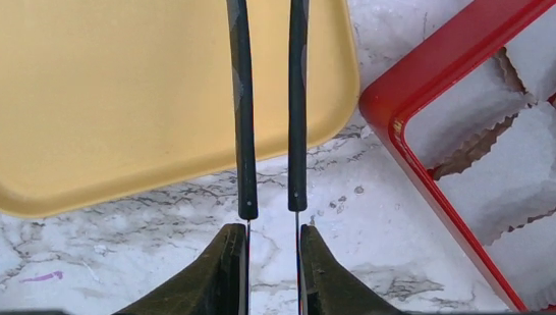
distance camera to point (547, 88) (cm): 25.4
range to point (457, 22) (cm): 23.7
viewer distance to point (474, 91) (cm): 25.8
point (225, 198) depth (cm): 27.0
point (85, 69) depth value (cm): 23.8
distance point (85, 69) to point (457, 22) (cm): 20.0
